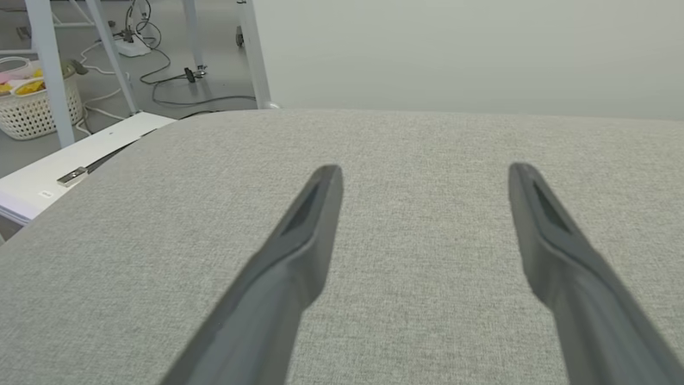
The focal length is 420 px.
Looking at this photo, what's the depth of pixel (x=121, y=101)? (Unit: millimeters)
1496 mm

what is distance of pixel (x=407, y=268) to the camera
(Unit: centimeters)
27.2 cm

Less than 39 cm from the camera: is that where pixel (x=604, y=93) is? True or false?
false

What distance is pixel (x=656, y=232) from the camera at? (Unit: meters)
0.265 m

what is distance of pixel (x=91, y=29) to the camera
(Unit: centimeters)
231.1 cm

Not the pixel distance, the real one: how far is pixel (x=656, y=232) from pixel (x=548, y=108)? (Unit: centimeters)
43.8 cm

